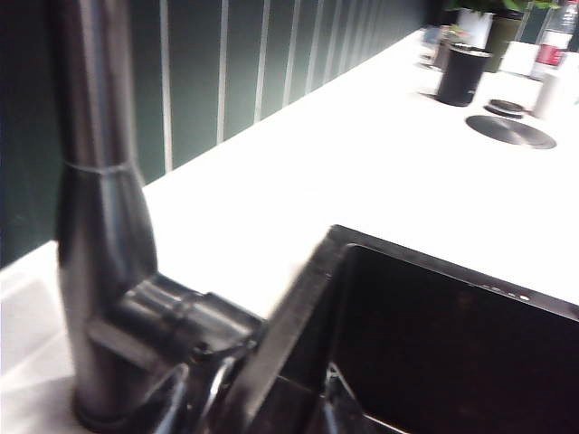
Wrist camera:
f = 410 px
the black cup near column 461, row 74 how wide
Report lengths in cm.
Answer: 7.3cm
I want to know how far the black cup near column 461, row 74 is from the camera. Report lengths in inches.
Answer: 32.4in
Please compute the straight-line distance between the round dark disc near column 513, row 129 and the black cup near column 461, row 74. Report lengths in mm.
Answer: 153mm
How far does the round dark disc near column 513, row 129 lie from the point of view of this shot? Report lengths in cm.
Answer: 76.7cm
